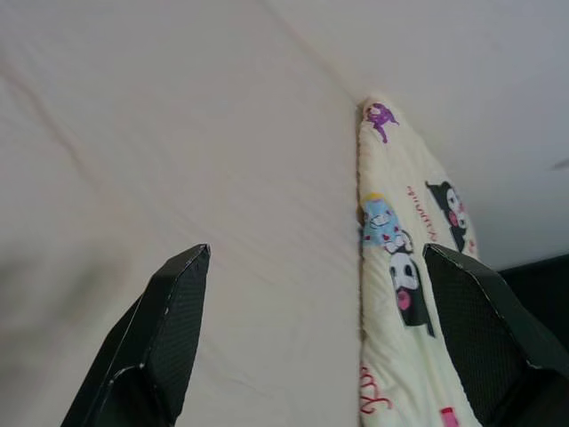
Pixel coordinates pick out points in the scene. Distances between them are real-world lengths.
What's the straight distance from the spot at 486,339 over to the spot at 222,149?
Straight line: 15.0 inches.
Range to the spot at 475,55?
I'd estimate 33.5 inches.
how far away is the spot at 239,244 from the camera in this shot
The spot at 239,244 sits about 14.7 inches away.
How far is the spot at 488,372 from me, looking through this camera?
Its depth is about 3.0 inches.
which of the spot at 133,116 and the spot at 222,149 does the camera see from farther away
The spot at 222,149 is further.
